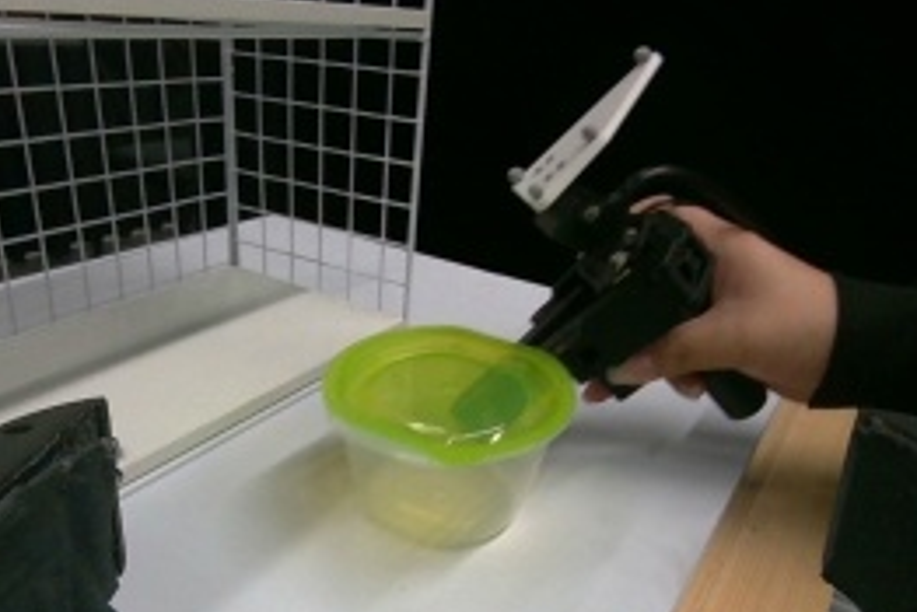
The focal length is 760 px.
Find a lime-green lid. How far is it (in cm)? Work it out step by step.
Location: (460, 396)
Opposite edges: (333, 360), (562, 427)
Apparent span = sqrt((562 - 333)^2 + (427 - 360)^2) = 239 px
True span ≈ 10.2 cm
Depth = focal length * true span / apparent span = 760 * 10.2 / 239 = 32.4 cm
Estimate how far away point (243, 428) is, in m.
0.39
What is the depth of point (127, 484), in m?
0.34
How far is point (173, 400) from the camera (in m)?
0.39
